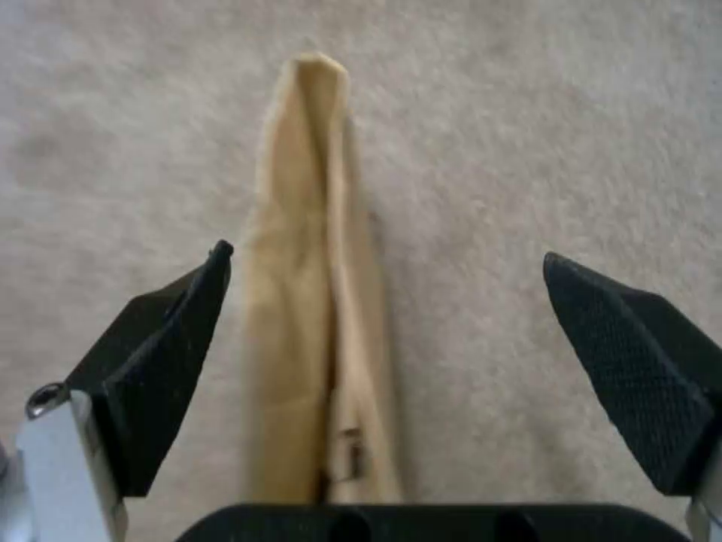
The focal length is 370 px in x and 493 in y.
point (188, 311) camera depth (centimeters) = 9.3
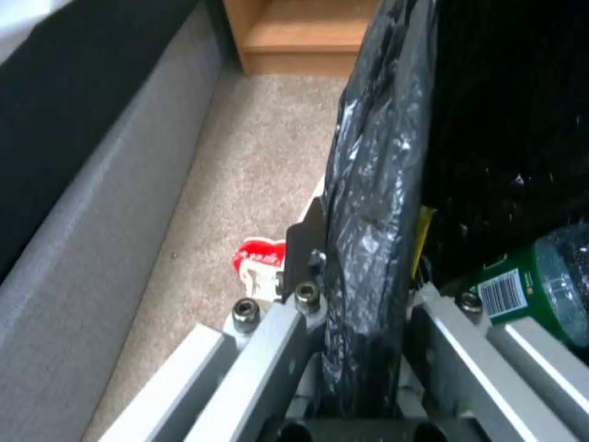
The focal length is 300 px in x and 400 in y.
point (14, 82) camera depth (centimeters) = 33.2
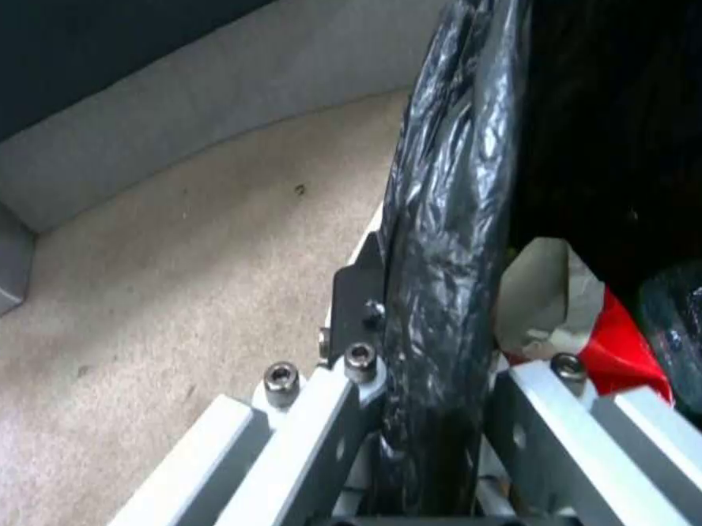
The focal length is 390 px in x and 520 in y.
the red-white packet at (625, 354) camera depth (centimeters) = 19.2
